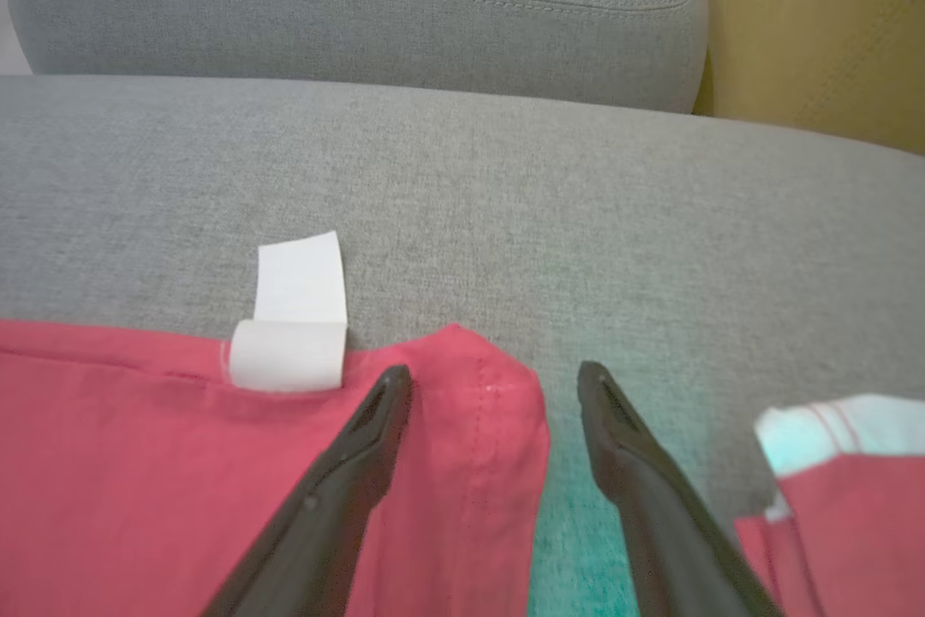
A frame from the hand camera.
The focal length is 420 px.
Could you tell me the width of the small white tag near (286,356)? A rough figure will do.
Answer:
1 in.
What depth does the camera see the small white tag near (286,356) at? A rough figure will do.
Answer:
4 in.
